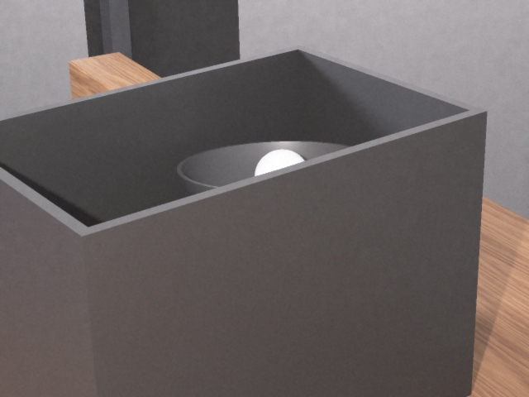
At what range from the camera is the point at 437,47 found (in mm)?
3817

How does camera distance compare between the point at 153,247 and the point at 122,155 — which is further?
the point at 122,155

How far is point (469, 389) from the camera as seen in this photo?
33.61 inches

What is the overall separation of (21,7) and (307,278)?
12.778 feet

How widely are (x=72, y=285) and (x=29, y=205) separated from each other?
5.5 cm

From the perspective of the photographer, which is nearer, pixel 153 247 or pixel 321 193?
pixel 153 247

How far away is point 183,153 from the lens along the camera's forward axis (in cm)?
87.1

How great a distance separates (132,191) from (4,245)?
16.6 cm

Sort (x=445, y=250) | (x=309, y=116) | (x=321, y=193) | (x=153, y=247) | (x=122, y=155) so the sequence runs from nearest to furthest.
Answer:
1. (x=153, y=247)
2. (x=321, y=193)
3. (x=445, y=250)
4. (x=122, y=155)
5. (x=309, y=116)

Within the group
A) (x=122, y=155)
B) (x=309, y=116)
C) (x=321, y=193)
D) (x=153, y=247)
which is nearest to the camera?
(x=153, y=247)

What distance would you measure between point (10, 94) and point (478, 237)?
2.84 m

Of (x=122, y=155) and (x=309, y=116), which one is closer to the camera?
(x=122, y=155)

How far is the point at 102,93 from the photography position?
0.82 m

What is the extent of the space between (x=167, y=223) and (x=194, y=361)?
9.4 cm

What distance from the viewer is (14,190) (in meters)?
0.67

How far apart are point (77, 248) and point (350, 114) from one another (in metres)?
0.32

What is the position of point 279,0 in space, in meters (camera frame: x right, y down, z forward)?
(0.058, -0.750, 4.428)

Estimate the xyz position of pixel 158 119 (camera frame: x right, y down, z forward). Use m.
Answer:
(-0.077, -0.057, 0.848)

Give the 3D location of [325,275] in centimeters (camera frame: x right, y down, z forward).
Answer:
(3.8, 4.7, 72.5)

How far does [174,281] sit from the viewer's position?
654 mm

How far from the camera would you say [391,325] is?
2.553 feet

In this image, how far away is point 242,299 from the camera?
690mm

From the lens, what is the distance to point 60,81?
11.754 feet
